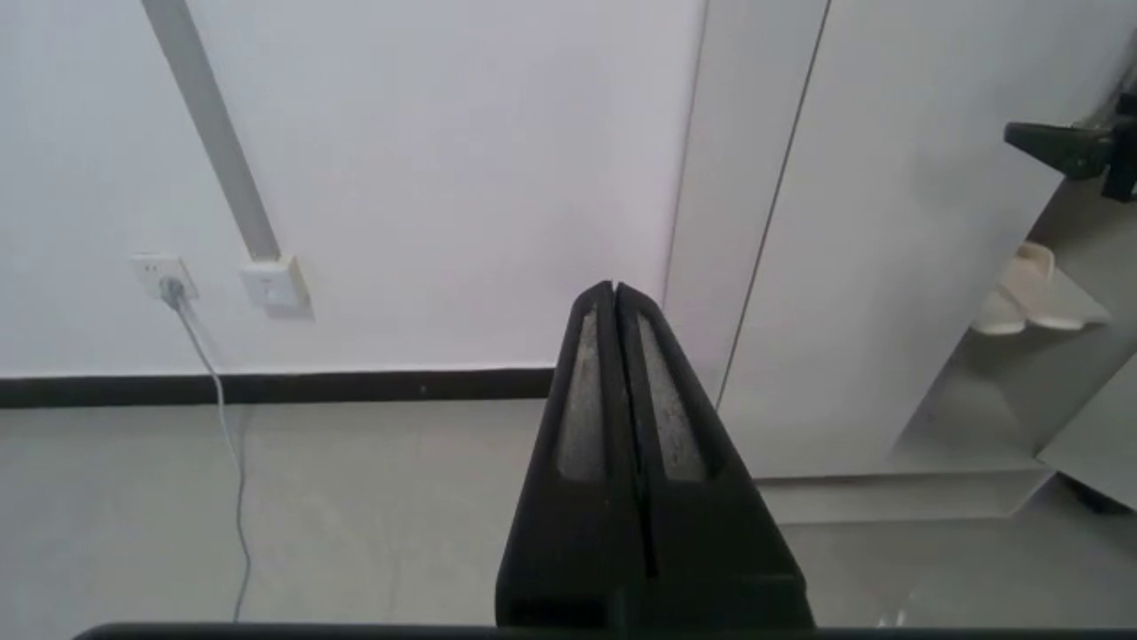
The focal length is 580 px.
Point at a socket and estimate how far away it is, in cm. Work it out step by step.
Position in the image: (155, 265)
Edges: (135, 275), (189, 275)
Span in pixels = 189 - 135 = 54 px
True span ≈ 5.8 cm
Distance from the camera = focal length · true span / span in pixels = 580 · 5.8 / 54 = 62.3 cm
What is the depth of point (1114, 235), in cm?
52.9
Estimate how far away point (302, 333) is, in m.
0.71
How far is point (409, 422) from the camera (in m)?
0.77
